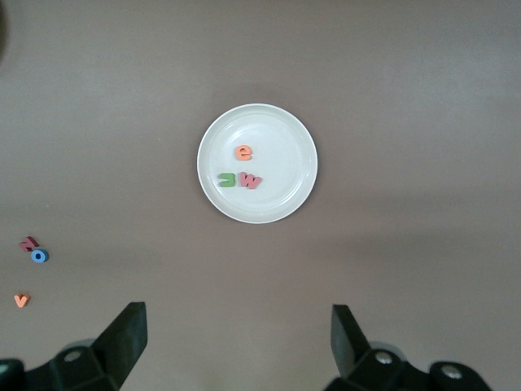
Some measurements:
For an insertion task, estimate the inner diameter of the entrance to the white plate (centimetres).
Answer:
18.7
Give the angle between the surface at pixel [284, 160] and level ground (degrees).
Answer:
3
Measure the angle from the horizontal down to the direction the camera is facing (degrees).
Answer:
79
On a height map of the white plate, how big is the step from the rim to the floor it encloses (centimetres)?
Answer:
1.9
